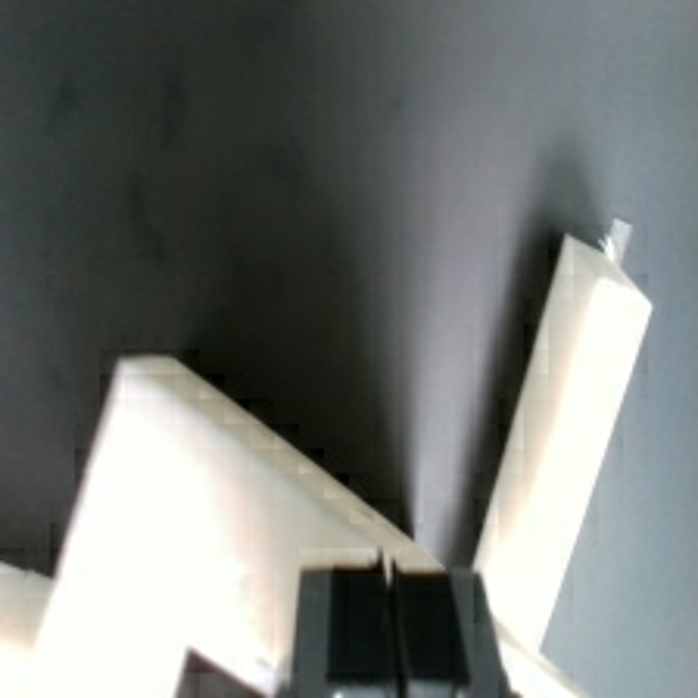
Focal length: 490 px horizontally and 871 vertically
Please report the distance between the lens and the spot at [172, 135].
The spot at [172, 135] lies at roughly 18.4 cm from the camera.
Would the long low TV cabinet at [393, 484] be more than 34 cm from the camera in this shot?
I can't spot any long low TV cabinet.
